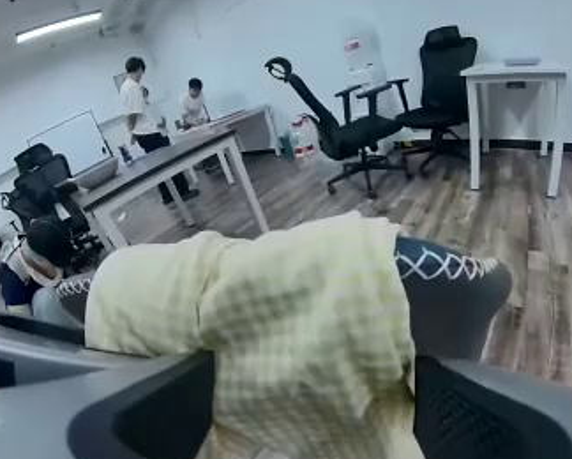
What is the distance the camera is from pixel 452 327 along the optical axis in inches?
4.20

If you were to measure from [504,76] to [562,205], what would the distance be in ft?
2.543

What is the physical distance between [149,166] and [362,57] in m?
2.045

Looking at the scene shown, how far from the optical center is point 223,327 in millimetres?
99

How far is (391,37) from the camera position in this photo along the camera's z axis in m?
1.942

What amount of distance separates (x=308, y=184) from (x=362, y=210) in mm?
787

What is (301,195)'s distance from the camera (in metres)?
2.188

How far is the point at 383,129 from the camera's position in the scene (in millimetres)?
1657

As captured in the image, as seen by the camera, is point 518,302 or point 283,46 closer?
point 518,302

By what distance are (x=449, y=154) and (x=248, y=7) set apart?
9.288ft

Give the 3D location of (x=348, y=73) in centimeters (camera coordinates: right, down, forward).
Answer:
(59.9, -156.2, 237.7)

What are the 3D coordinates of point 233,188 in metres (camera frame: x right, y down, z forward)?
(-0.576, -0.455, 2.911)

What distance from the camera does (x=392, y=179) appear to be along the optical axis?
1.919 metres

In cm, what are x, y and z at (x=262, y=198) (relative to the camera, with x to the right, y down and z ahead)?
(-21.6, -27.7, 238.8)

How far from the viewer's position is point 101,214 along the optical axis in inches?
37.37

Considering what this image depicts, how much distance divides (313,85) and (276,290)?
308.0 cm

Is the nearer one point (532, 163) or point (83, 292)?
point (83, 292)

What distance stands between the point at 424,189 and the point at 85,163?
4914mm

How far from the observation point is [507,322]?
0.709 metres

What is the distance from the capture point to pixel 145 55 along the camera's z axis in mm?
4306

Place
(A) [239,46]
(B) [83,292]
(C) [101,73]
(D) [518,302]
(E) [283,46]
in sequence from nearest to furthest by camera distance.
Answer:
(B) [83,292], (D) [518,302], (E) [283,46], (A) [239,46], (C) [101,73]

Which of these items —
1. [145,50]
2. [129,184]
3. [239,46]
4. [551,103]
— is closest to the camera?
[129,184]

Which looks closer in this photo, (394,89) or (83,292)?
(83,292)
